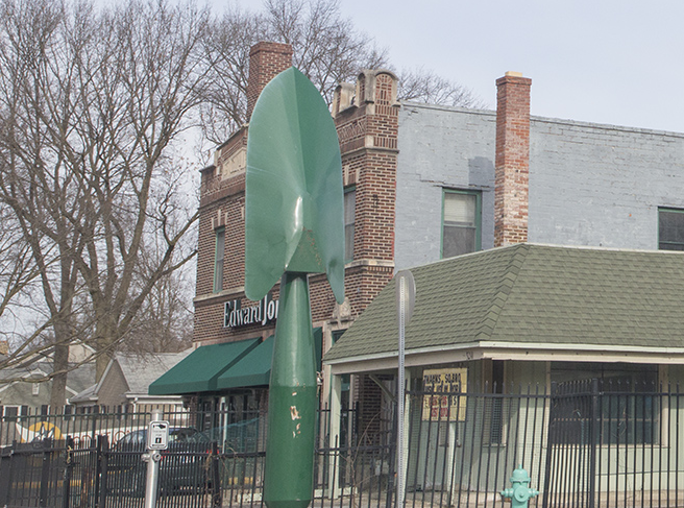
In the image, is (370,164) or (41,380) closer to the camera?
(370,164)

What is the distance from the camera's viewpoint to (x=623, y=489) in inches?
764

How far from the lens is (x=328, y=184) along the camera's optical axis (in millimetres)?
13444

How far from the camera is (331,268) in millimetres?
13356

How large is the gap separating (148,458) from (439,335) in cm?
776

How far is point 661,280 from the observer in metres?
20.3

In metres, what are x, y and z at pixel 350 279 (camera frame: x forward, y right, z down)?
(23.23, 0.19, 0.52)

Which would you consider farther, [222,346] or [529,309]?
[222,346]

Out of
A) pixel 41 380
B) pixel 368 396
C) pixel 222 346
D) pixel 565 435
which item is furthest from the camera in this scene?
pixel 41 380

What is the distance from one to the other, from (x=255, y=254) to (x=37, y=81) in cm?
2775

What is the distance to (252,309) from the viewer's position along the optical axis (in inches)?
1025

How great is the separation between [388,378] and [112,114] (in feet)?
67.1

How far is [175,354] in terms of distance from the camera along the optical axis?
50.6 m

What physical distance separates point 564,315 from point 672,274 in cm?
308

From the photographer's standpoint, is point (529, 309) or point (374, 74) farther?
point (374, 74)

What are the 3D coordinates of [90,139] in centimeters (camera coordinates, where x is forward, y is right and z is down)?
(3936, -885, -403)

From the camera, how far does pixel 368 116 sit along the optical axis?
2324cm

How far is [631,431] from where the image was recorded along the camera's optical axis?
19974 millimetres

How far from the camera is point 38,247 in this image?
31.4 m

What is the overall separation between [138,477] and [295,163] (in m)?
4.49

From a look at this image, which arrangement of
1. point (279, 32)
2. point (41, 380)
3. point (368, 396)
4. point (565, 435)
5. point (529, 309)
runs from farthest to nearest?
point (279, 32)
point (41, 380)
point (368, 396)
point (529, 309)
point (565, 435)

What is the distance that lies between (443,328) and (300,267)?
6.89 m

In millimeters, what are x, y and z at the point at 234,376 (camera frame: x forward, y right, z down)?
(24597, -2381, 2693)
